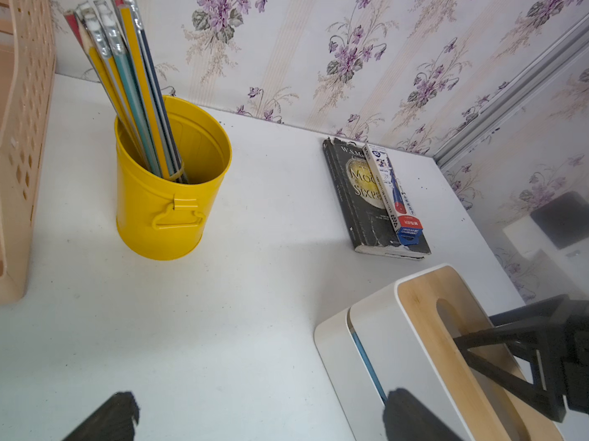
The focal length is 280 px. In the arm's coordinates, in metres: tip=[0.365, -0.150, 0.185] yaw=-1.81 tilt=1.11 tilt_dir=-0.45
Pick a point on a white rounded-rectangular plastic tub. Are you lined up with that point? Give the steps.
White rounded-rectangular plastic tub: pixel (337, 362)
Where the gripper would land if lowered vertically: (178, 430)
Offset right in the image ≈ 0.149 m
Offset up in the image ≈ 0.058 m
Image right, in the arm's axes = (cos(yaw), sin(yaw)) = (cos(-1.81), sin(-1.81)) = (-0.237, -0.972)
Image up, in the arm's axes = (-sin(yaw), cos(yaw)) = (0.972, -0.237)
Move = offset right * image right + offset up * image up = 0.149 * (-0.237, -0.972) + 0.058 * (0.972, -0.237) = (0.021, -0.159) m
Goal = tip + move = (0.365, -0.150) + (0.021, -0.159) = (0.386, -0.309) m
Distance to move = sqrt(0.021^2 + (-0.159)^2) = 0.160 m
Lined up (within 0.02 m)? 0.160 >= 0.02, so no
